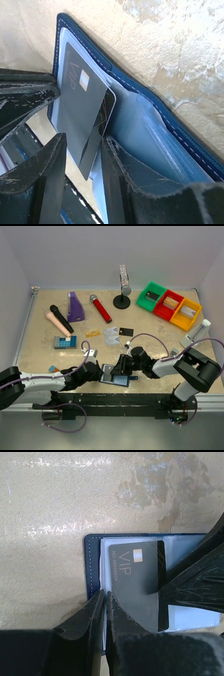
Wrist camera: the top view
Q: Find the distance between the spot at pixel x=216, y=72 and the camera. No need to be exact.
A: 0.09 m.
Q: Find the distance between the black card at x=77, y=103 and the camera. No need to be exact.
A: 0.15 m.
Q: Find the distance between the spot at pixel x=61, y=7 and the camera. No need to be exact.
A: 0.15 m.
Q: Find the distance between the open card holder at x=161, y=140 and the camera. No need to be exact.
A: 0.10 m.
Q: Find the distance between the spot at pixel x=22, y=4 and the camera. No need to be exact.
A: 0.19 m.
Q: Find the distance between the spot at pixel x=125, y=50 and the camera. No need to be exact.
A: 0.12 m.
